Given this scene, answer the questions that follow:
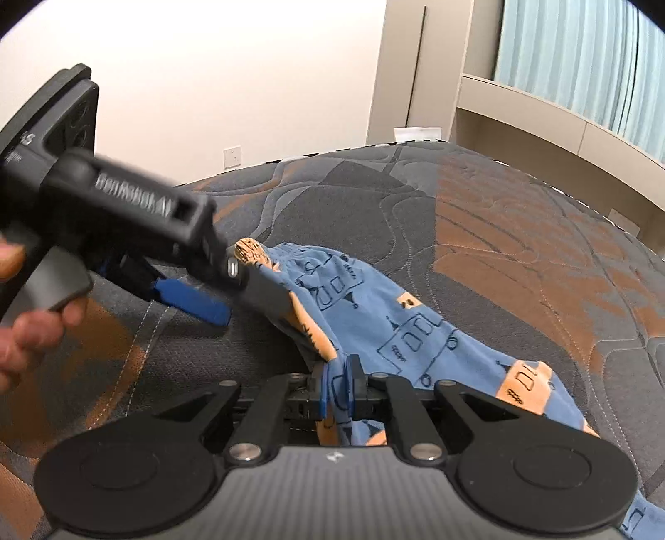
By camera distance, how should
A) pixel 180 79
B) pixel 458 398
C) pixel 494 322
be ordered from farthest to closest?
pixel 180 79, pixel 494 322, pixel 458 398

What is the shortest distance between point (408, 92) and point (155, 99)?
4.323ft

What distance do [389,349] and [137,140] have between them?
1277mm

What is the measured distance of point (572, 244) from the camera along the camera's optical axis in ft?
1.544

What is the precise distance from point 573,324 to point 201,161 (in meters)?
1.411

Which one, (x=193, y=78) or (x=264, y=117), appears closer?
(x=193, y=78)

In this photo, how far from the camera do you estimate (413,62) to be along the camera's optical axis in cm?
132.8

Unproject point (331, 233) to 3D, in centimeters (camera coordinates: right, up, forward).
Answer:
(-0.5, 6.8, 36.1)

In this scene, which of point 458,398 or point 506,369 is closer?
point 458,398

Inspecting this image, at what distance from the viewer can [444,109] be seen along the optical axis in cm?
137.8

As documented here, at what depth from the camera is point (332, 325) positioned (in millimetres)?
227

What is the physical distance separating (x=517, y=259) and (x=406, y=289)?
0.685ft

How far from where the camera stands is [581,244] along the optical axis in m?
0.484

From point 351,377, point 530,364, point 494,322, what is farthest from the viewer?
point 494,322

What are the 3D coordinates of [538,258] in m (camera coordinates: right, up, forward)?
(0.308, 0.050, 0.392)

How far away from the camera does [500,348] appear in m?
0.243

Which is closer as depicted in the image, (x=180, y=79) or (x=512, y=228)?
(x=512, y=228)

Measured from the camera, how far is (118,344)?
20.1cm

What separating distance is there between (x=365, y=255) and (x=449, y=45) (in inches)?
62.76

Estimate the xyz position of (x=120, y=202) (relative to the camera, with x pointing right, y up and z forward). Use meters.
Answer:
(-0.088, 0.036, 0.099)

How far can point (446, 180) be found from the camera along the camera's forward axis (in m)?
0.604

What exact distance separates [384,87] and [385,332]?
5.993 ft

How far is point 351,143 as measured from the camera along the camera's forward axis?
5.732ft
